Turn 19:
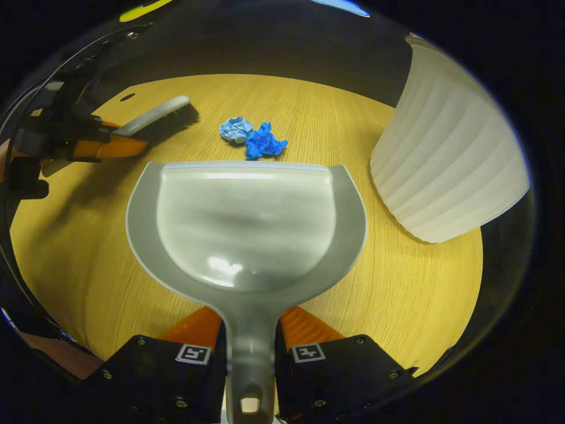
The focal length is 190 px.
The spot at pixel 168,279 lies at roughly 0.107 m from the camera.
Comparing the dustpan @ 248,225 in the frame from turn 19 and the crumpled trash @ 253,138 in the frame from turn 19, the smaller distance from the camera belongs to the dustpan.
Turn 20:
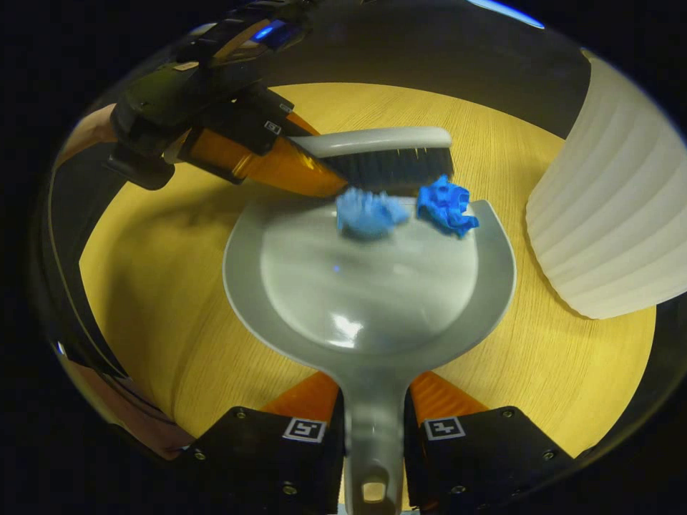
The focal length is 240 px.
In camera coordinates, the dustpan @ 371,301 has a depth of 0.170 m.
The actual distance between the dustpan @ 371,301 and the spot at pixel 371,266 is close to 0.032 m.
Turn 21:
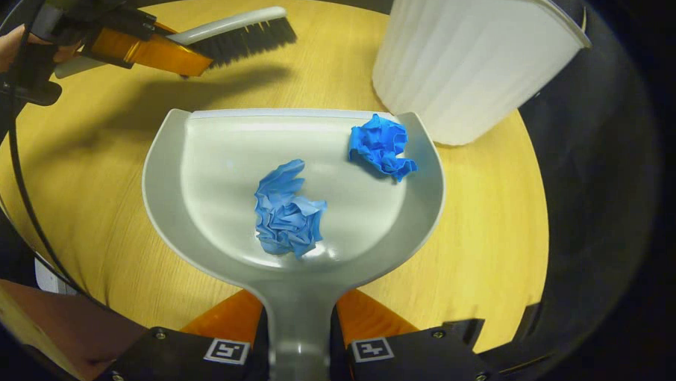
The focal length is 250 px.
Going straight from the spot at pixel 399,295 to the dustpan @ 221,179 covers 0.201 m.
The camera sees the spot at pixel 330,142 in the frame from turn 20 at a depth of 0.164 m.
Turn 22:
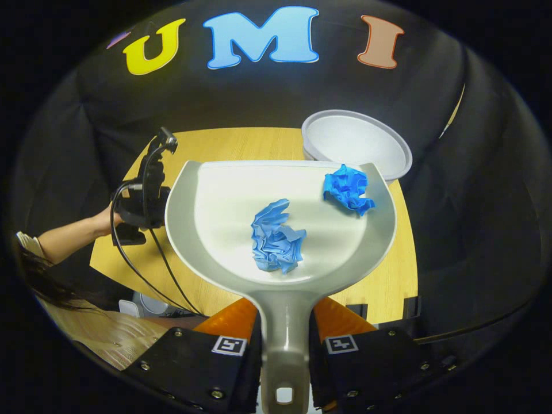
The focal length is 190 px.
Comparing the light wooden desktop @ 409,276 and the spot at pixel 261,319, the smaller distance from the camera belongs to the spot at pixel 261,319.
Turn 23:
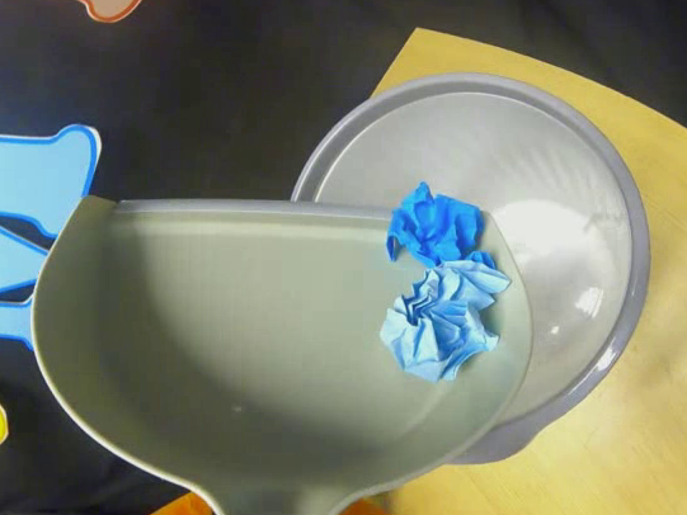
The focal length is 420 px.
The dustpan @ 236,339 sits 0.159 m from the camera.
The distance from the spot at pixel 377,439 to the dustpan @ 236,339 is 0.074 m.
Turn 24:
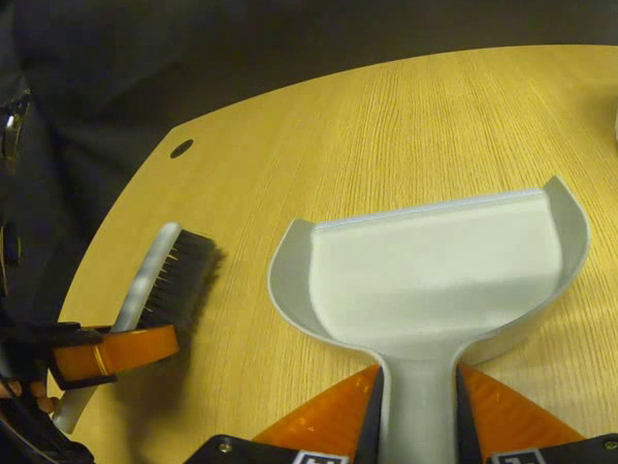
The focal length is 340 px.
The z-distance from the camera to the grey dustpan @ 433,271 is 0.183 m.
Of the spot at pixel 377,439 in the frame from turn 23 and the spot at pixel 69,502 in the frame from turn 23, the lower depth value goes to the spot at pixel 377,439 in the frame from turn 23.
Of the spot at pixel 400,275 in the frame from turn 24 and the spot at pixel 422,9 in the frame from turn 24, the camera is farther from the spot at pixel 422,9 in the frame from turn 24.
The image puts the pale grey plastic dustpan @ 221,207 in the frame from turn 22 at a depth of 0.178 m.
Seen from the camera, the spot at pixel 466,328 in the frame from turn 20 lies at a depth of 0.134 m.
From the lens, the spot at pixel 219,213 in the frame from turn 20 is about 0.277 m away.
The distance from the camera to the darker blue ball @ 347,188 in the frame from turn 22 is 0.169 m.
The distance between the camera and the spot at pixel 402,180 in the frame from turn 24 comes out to 0.253 m.
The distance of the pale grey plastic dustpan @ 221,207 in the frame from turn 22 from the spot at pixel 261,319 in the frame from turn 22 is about 0.124 m.
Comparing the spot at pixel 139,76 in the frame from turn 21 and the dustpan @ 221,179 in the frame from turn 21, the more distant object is the spot at pixel 139,76 in the frame from turn 21.
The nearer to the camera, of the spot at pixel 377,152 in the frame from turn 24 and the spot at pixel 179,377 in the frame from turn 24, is the spot at pixel 179,377 in the frame from turn 24.
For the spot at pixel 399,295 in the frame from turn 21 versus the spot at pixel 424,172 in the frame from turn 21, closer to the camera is the spot at pixel 424,172 in the frame from turn 21.
